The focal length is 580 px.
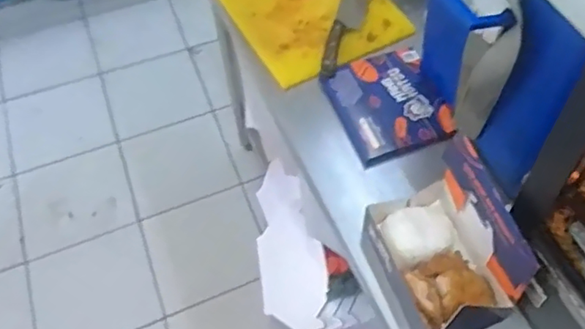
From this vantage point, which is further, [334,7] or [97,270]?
[97,270]

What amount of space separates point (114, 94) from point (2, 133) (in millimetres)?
320

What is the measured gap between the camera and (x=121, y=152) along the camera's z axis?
5.713 ft

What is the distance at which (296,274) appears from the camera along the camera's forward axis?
1.129 meters

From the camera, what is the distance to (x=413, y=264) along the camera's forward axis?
2.202 ft

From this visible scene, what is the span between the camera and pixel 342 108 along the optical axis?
0.827 m

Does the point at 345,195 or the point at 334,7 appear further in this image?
the point at 334,7

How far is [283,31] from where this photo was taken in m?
0.910

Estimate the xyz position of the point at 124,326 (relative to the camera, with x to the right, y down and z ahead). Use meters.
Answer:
(-0.403, 0.392, 1.507)

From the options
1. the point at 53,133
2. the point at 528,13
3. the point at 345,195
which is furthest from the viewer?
the point at 53,133

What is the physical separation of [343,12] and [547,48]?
1.374 feet

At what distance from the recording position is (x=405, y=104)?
2.691 feet

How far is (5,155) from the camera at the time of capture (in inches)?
69.37

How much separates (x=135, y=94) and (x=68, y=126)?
8.29 inches

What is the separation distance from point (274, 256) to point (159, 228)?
0.545 m

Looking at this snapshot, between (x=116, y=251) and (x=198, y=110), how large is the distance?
48.0 cm

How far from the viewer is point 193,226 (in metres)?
1.586

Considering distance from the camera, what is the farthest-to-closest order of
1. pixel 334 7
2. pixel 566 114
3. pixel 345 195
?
pixel 334 7
pixel 345 195
pixel 566 114

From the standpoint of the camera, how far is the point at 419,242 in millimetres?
673

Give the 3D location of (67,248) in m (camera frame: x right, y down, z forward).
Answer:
(-0.581, 0.215, 1.620)

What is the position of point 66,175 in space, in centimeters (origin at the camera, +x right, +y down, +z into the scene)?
(-62.7, 2.7, 172.5)

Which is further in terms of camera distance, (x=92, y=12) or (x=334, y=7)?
(x=92, y=12)

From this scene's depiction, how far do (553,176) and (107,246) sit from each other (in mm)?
1334
